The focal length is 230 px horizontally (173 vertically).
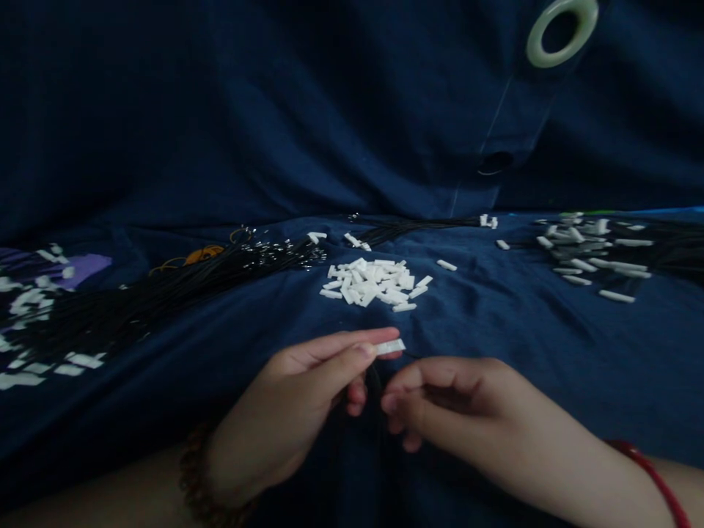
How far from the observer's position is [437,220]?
457 millimetres

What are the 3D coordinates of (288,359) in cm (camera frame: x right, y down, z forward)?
(-4.3, 8.7, 15.7)

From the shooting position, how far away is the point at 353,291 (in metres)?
0.31

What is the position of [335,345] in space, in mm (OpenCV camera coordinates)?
(-12, 76, 161)

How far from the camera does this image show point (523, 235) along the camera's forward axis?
420 mm

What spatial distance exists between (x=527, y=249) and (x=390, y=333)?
1.206ft

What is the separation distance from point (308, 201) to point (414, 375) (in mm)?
390

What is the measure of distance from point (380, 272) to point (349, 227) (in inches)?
6.27

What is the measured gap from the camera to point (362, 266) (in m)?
0.34

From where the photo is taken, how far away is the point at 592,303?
0.950ft

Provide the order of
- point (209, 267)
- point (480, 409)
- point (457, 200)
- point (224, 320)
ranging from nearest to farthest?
point (480, 409) → point (224, 320) → point (209, 267) → point (457, 200)

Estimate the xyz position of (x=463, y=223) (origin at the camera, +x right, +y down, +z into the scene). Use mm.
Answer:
(213, -104, 449)

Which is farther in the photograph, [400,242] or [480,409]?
[400,242]

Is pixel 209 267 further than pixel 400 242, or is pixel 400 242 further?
pixel 400 242

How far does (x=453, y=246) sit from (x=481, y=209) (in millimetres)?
138

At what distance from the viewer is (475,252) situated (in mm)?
385

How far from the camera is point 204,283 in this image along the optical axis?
30.6 cm

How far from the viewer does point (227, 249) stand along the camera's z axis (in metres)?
0.34

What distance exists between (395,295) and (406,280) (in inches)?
1.53

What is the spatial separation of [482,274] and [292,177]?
0.36 m

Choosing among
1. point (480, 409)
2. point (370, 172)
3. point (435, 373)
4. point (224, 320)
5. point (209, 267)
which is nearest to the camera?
point (480, 409)

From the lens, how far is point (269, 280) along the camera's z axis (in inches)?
13.13

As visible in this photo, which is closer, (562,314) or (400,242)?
(562,314)
